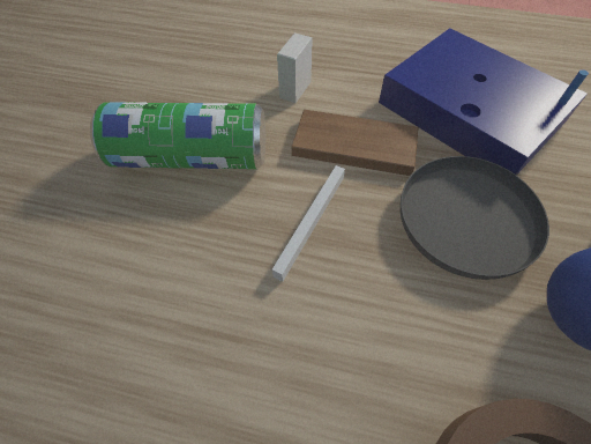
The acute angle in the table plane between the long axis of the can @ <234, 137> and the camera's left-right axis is 2 deg.
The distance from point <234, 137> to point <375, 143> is 12.3 cm.
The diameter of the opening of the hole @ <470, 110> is 1.7 cm.
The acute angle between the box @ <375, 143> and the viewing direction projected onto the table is 76 deg.
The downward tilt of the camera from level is 58 deg.
